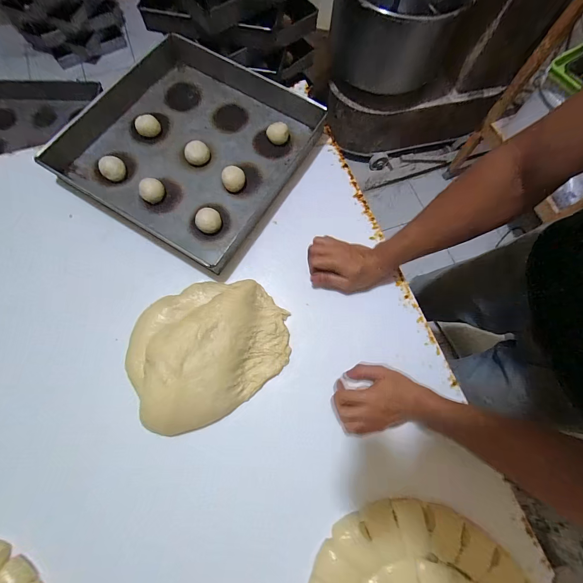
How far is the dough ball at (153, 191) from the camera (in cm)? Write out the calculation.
Opposite edges: (151, 177), (151, 205)
Physical span ≈ 5.4 cm
Span in pixels = 205 - 177 = 28 px
Focal length ≈ 300 px
Distance from the camera = focal length * physical span / span in pixels = 300 * 5.4 / 28 = 57.9 cm
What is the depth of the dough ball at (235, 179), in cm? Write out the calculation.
Opposite edges: (233, 165), (233, 193)
Physical span ≈ 5.8 cm
Span in pixels = 193 - 165 = 28 px
Distance from the camera = focal length * physical span / span in pixels = 300 * 5.8 / 28 = 62.1 cm
